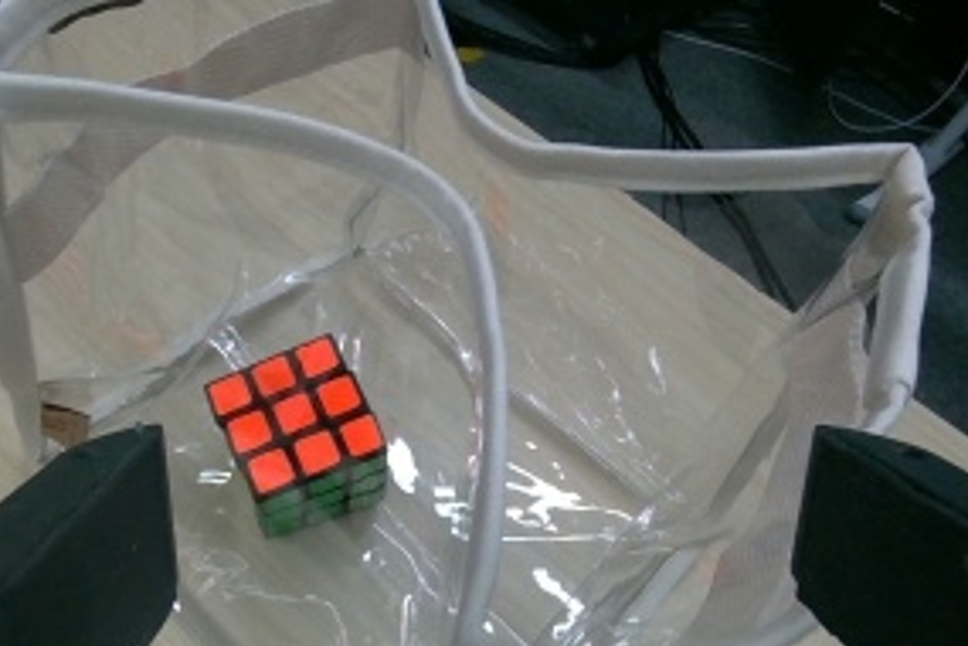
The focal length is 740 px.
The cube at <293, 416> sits 28.8 centimeters from the camera.
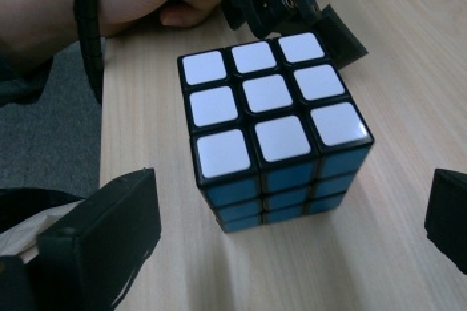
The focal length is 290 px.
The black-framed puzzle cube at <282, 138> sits 8.9 centimeters from the camera.
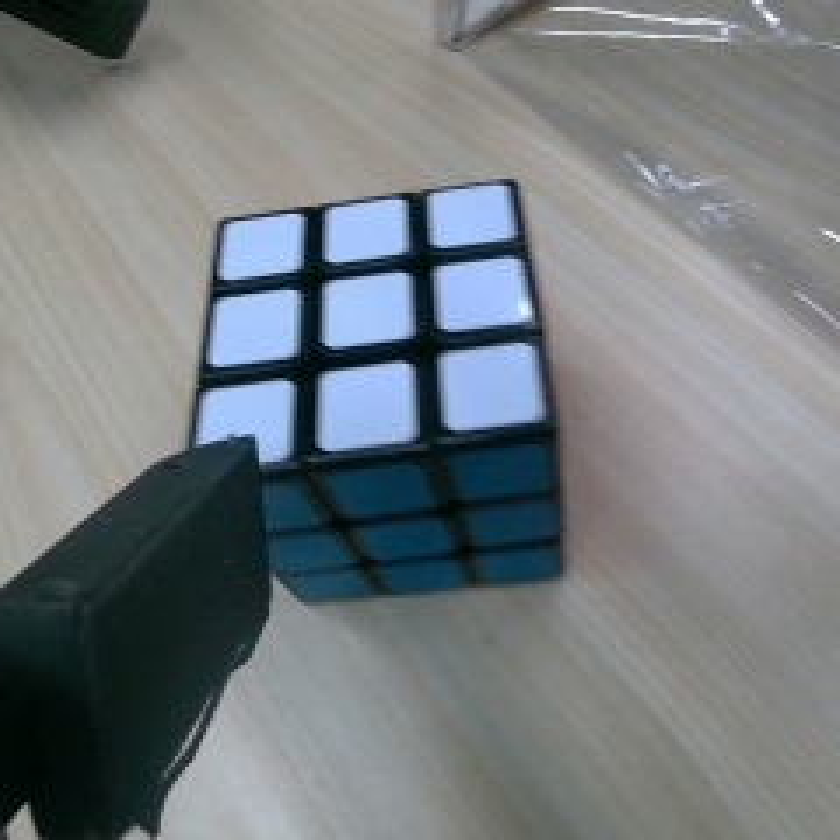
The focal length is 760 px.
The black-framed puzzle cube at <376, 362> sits 11.8 centimeters from the camera.
